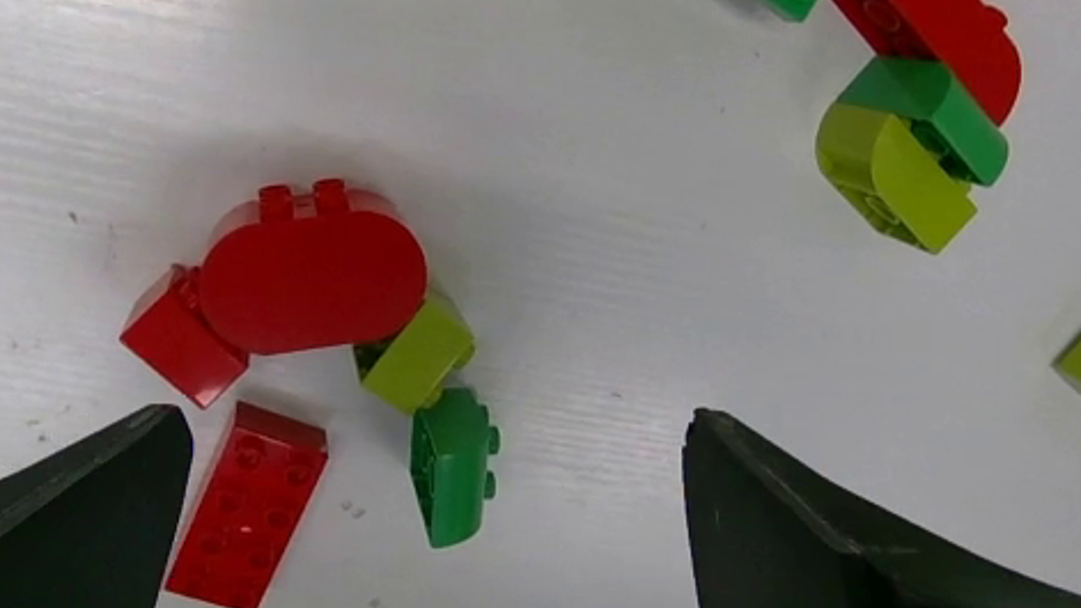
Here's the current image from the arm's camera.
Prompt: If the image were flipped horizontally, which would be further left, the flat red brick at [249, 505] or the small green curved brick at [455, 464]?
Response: The small green curved brick

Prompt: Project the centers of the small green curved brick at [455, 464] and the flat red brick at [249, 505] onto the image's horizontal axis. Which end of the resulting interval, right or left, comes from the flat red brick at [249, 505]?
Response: Left

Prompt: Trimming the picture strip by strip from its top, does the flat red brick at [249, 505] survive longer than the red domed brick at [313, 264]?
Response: Yes

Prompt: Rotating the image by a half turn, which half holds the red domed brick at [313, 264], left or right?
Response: Right

